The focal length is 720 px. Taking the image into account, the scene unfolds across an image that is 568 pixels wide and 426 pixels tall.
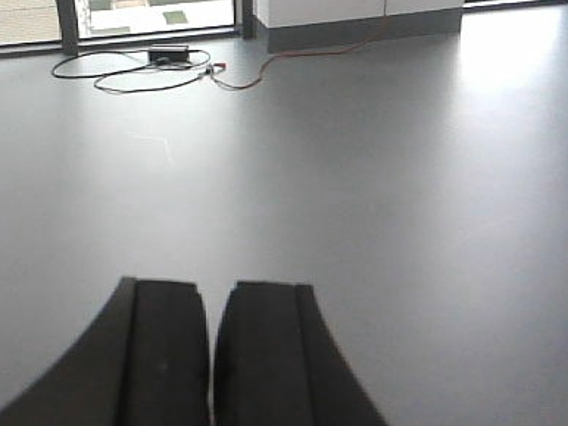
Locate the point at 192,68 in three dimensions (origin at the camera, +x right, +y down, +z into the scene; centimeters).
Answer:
(-37.6, -59.7, 295.4)

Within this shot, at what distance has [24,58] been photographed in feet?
10.186

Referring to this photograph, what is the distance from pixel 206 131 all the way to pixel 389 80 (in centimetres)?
80.6

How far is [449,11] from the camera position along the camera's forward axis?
329.5 centimetres

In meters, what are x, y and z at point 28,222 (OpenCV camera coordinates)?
(-0.688, 0.028, 1.909)

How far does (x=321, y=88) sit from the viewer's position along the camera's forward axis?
9.025 ft

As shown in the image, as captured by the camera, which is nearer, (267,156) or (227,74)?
(267,156)

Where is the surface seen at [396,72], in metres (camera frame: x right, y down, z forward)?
(0.433, -0.548, 2.888)

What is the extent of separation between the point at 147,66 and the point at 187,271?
1.484 m

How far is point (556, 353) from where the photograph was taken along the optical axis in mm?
1522

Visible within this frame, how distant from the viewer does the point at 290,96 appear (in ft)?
8.834

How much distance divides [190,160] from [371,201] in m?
0.573

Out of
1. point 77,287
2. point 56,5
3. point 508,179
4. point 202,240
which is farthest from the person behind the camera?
point 56,5

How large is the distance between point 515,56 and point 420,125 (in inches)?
31.75

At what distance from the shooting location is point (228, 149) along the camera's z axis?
2301mm

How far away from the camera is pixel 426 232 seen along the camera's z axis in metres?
1.893

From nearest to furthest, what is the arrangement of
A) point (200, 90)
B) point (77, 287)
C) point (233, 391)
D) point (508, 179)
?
point (233, 391) → point (77, 287) → point (508, 179) → point (200, 90)

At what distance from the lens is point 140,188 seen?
2072 mm

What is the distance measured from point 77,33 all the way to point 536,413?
2.457m

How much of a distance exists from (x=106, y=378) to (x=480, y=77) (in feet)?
9.509

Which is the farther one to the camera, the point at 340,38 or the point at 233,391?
the point at 340,38

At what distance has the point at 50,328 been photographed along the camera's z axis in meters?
1.538

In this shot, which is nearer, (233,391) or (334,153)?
(233,391)
